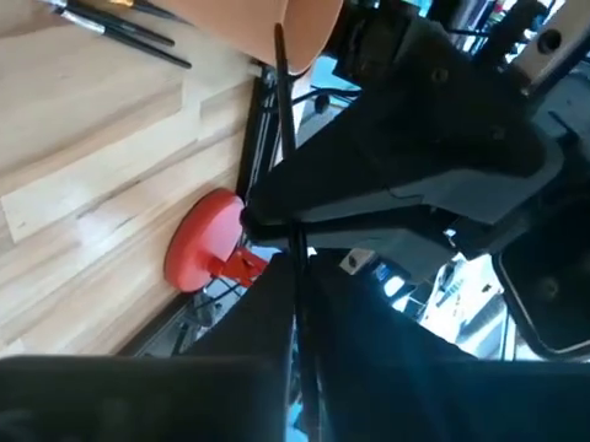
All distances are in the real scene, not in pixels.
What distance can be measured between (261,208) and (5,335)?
0.303 m

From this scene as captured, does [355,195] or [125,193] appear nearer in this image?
[355,195]

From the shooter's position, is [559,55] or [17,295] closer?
[559,55]

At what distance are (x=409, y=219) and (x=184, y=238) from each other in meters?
0.371

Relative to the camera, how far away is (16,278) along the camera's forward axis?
27.7 cm

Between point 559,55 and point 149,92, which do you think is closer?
point 559,55

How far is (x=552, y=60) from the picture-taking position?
114mm

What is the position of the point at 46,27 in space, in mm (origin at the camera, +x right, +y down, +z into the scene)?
(-140, -109, 213)

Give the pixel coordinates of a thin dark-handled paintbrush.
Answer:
(285, 104)

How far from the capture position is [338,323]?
70mm

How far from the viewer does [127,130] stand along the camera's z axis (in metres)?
0.310

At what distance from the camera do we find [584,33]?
0.360ft

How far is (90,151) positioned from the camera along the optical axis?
286 millimetres

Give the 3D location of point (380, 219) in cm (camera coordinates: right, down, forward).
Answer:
(2.7, -0.1, 13.0)

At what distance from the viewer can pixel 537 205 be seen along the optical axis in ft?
0.473

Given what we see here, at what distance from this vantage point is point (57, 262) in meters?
0.307

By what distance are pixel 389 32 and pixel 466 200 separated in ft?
1.012

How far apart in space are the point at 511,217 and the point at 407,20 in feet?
0.950
